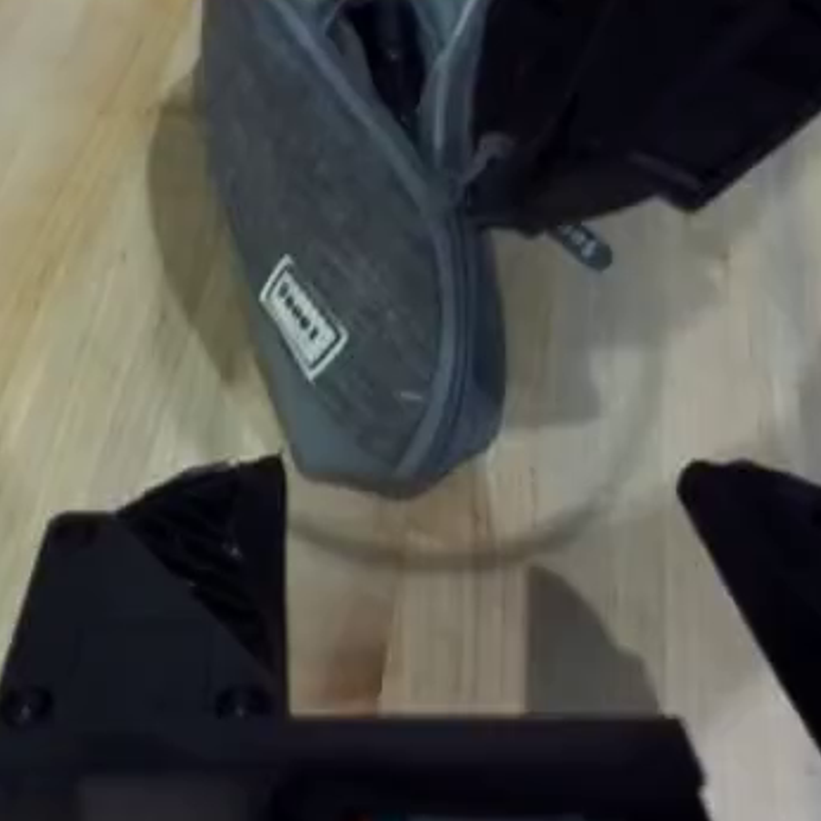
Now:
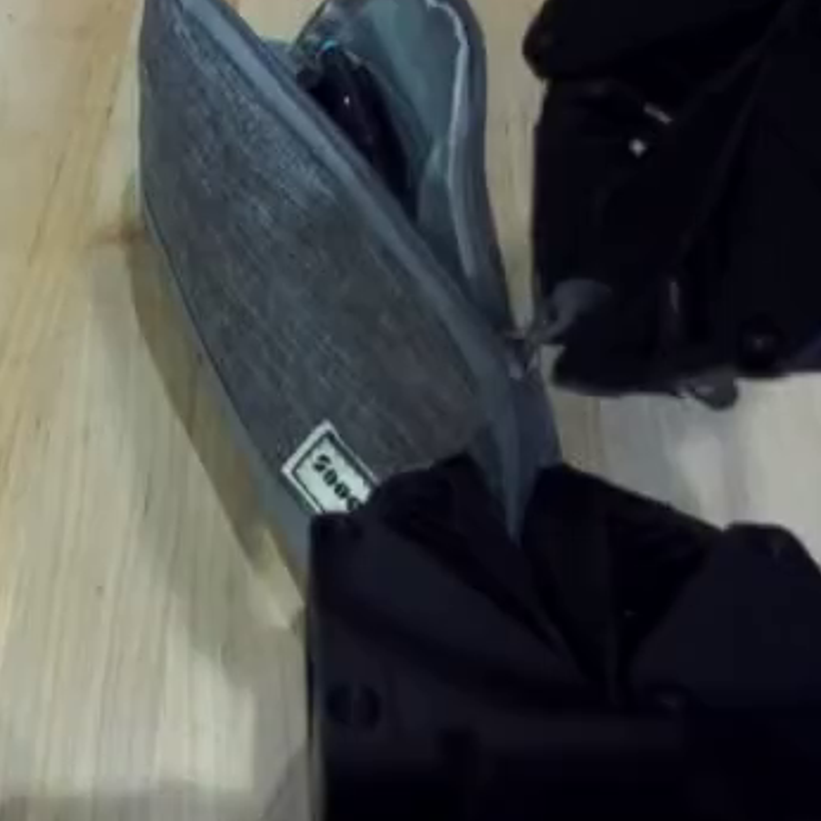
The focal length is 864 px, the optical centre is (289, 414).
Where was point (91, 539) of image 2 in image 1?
[114, 334]
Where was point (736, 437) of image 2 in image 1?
[661, 354]
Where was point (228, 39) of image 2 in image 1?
out of view
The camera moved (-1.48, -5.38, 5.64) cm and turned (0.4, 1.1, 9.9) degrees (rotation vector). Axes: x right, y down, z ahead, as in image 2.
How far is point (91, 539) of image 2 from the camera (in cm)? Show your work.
Match in image 1: (114, 334)
Lens distortion: small
Without the rotation = (114, 334) rotated by (-0.4, -1.1, -9.9) degrees = (86, 373)
Shift in y = 373 - 539 = -166 px
Pixels from centre = 373 - 414 = -41 px
Depth = (focal length * move down - pixels from centre * move ahead) / shift = (864 * (-5.38) - (-41) * 5.64) / (-166) = (-4648.32 - (-231.24)) / (-166) = -4417.08 / (-166) = 26.6 cm
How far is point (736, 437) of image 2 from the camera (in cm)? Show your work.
Match in image 1: (661, 354)
Lens distortion: small
Without the rotation = (661, 354) rotated by (-0.4, -1.1, -9.9) degrees = (626, 299)
Shift in y = 299 - 437 = -138 px
Pixels from centre = 299 - 414 = -115 px
Depth = (focal length * move down - pixels from centre * move ahead) / shift = (864 * (-5.38) - (-115) * 5.64) / (-138) = (-4648.32 - (-648.6)) / (-138) = -3999.72 / (-138) = 29.0 cm
